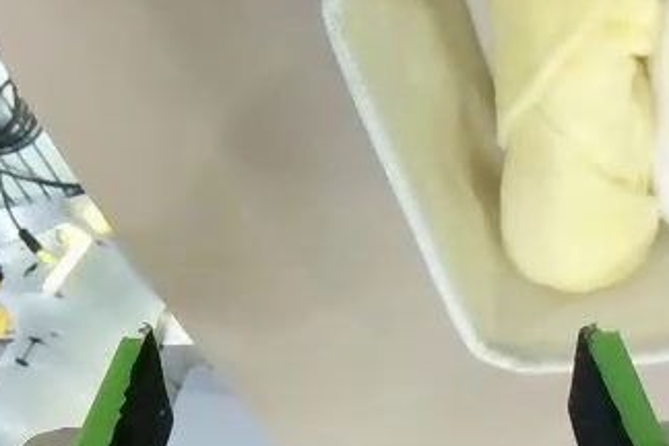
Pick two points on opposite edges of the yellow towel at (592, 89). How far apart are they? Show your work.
True size: about 7.1 cm
Endpoints: (493, 100), (649, 84)
Apparent size = sqrt((649 - 493)^2 + (100 - 84)^2) = 157 px
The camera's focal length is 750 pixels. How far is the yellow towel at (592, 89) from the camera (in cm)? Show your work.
Depth = focal length * true size / apparent size = 750 * 7.1 / 157 = 33.9 cm
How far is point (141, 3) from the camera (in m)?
0.427
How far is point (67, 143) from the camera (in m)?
0.513
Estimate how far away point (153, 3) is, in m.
0.425
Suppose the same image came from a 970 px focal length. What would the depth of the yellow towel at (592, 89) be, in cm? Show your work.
Depth = focal length * true size / apparent size = 970 * 7.1 / 157 = 43.9 cm
